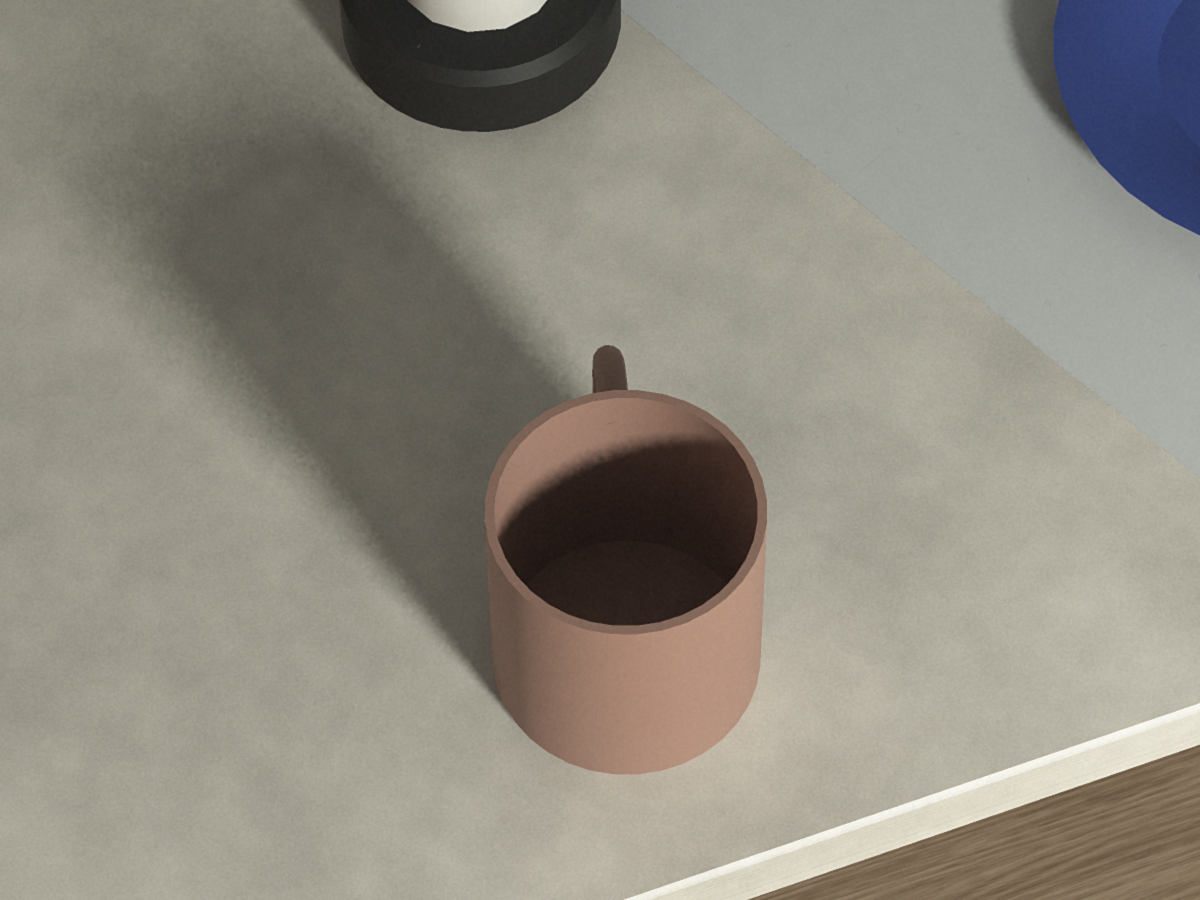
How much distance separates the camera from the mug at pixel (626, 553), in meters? 1.5 m.
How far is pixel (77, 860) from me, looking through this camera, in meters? It's about 1.5 m away.
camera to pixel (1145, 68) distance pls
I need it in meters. It's about 1.6 m away.
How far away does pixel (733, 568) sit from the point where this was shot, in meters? Roughly 1.5 m from the viewpoint.
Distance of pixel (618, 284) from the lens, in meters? Looks like 1.6 m.
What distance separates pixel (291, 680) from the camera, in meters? Depth: 1.5 m.
